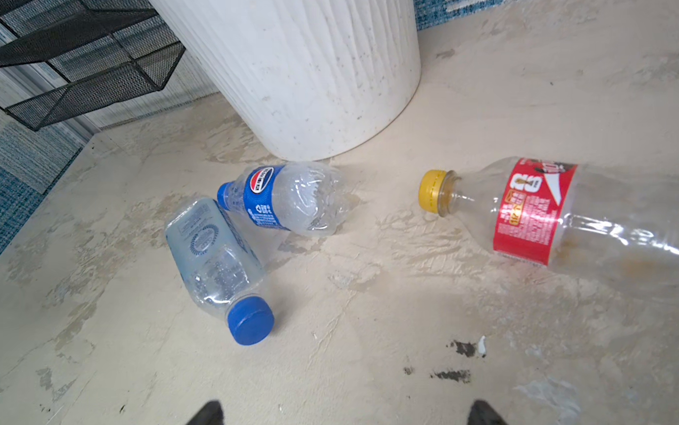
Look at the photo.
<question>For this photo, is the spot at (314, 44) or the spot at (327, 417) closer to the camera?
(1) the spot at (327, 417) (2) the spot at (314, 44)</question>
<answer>(1) the spot at (327, 417)</answer>
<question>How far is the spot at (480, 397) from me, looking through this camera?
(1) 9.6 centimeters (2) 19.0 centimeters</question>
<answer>(2) 19.0 centimeters</answer>
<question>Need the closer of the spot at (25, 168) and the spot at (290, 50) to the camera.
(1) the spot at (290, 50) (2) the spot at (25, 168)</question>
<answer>(1) the spot at (290, 50)</answer>
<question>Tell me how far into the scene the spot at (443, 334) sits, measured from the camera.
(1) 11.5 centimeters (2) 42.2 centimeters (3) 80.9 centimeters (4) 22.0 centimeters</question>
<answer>(4) 22.0 centimeters</answer>
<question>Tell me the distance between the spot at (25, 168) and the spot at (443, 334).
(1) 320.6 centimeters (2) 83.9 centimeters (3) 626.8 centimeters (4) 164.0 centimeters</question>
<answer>(2) 83.9 centimeters</answer>
